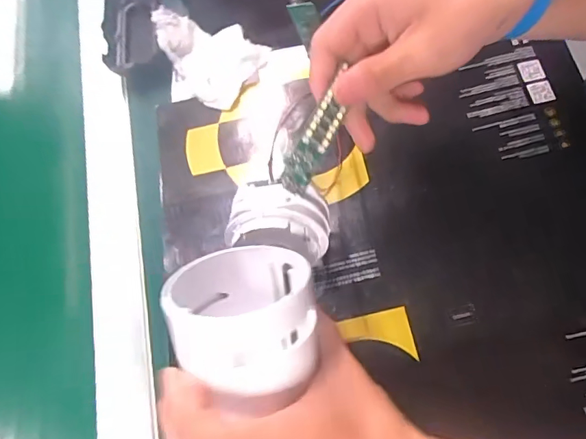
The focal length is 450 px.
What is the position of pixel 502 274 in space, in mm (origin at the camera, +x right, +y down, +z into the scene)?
(155, 41, 324)

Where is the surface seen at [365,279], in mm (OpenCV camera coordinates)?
(55, 45, 339)

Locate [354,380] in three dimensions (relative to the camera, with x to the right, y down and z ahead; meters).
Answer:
(0.035, 0.090, 0.259)

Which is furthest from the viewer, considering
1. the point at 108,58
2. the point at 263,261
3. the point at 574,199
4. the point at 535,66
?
the point at 108,58

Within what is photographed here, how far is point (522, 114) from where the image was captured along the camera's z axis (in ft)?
1.174

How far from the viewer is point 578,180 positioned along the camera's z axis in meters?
0.327

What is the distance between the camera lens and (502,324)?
30.9cm

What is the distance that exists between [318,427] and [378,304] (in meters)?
0.120

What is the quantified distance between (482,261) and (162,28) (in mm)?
344

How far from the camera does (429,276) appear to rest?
1.090 ft

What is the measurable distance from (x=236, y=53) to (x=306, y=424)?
316 millimetres

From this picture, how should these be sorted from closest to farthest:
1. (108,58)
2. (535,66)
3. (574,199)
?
1. (574,199)
2. (535,66)
3. (108,58)

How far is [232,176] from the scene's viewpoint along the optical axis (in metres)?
0.387

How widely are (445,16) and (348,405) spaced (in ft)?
0.690

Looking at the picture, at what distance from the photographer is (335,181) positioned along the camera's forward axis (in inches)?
14.58

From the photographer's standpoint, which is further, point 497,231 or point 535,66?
point 535,66

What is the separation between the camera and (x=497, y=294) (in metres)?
0.319

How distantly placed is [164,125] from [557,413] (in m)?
0.375

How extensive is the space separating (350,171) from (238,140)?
4.06 inches

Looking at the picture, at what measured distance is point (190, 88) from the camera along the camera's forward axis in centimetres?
41.8

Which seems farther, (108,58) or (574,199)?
(108,58)

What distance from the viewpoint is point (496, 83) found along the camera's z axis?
369mm

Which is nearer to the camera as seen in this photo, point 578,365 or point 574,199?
point 578,365
